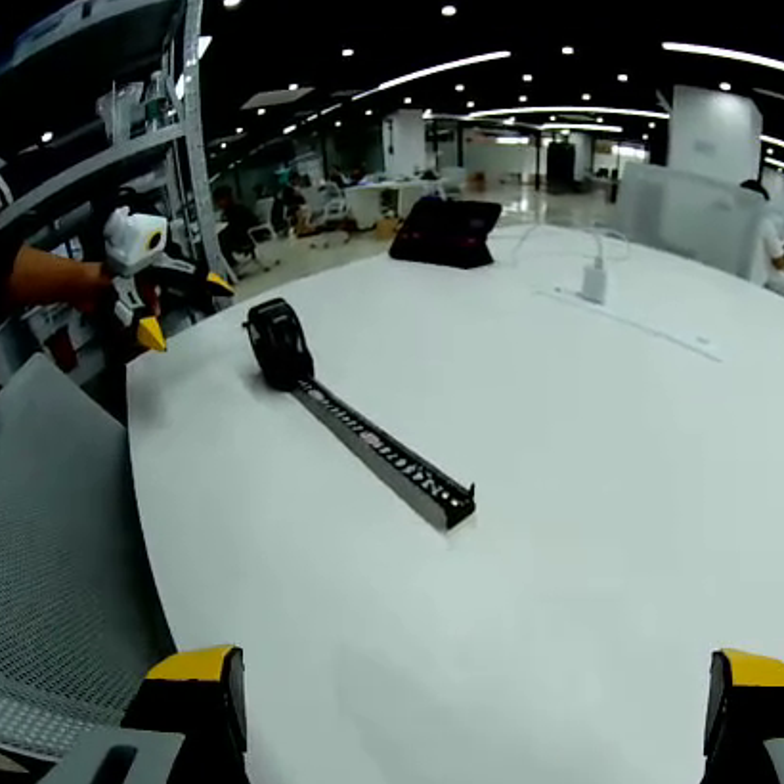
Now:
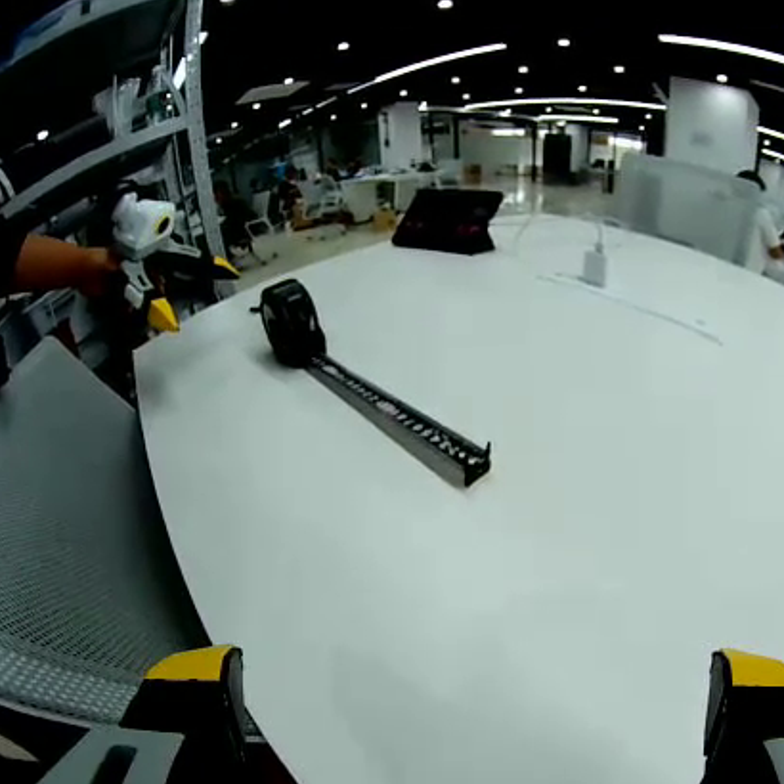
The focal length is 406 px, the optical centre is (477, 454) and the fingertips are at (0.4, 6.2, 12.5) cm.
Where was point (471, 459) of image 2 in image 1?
[454, 501]
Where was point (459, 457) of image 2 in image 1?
[442, 498]
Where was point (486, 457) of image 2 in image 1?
[470, 499]
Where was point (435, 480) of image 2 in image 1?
[417, 522]
